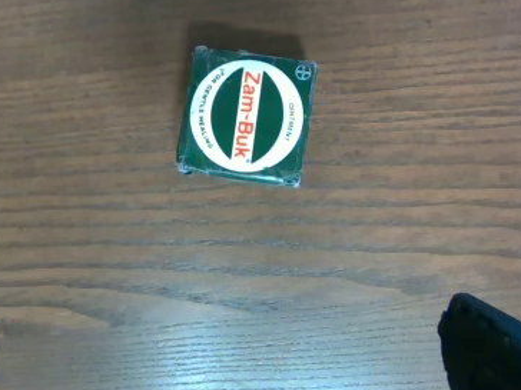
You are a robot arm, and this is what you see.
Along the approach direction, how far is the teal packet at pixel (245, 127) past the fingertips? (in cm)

Close to 14.3 cm.

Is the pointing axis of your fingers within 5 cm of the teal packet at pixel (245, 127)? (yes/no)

Yes.

